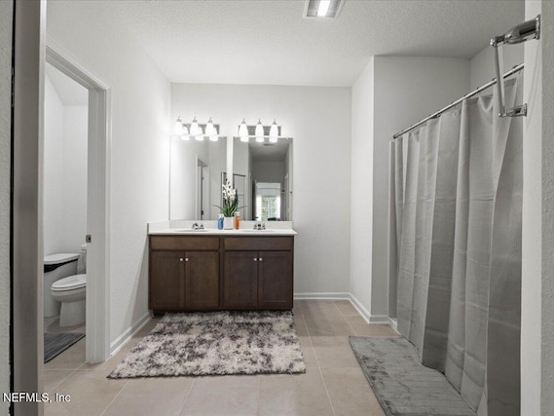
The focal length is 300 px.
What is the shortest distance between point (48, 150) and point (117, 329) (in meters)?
2.33

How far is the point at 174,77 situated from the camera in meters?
3.31

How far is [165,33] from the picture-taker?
2462mm

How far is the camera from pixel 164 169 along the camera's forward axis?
3.30 metres

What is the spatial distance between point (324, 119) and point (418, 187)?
1.67 m

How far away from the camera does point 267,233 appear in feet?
9.72

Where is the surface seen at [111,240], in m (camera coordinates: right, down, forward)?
(-1.20, 0.23, 2.13)

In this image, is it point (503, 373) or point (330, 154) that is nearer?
point (503, 373)

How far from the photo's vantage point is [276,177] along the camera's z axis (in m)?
3.60

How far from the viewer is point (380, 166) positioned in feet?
9.36

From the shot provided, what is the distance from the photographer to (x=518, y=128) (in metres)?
1.38

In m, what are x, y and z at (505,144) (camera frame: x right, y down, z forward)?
(1.10, -0.30, 1.43)

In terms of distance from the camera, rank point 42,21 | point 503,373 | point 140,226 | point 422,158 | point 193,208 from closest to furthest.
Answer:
point 42,21
point 503,373
point 422,158
point 140,226
point 193,208

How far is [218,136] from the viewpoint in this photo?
351 cm

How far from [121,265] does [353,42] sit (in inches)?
107

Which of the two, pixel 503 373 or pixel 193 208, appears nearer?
pixel 503 373

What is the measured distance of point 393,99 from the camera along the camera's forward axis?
285 cm

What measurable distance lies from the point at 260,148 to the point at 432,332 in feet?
8.31

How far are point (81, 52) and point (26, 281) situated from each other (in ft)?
6.13

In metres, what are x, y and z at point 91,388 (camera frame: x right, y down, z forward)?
(-1.13, 1.09, 1.78)

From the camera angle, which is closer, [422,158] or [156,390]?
[156,390]

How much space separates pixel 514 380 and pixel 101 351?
2.45m

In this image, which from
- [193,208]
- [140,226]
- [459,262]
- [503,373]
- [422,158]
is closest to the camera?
[503,373]
